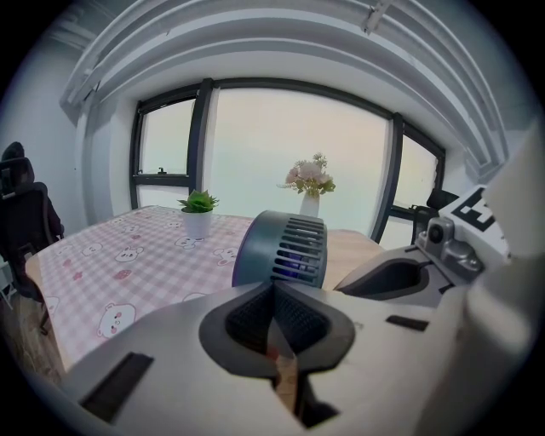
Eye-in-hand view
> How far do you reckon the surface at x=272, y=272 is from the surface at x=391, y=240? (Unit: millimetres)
1552 mm
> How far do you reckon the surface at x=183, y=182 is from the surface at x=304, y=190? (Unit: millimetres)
1072 mm
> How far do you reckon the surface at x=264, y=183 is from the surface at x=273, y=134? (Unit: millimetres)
401 mm
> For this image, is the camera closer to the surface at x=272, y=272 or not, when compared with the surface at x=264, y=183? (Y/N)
Y
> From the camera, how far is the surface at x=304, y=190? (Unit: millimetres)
470 mm
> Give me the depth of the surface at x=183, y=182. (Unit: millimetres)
995 mm
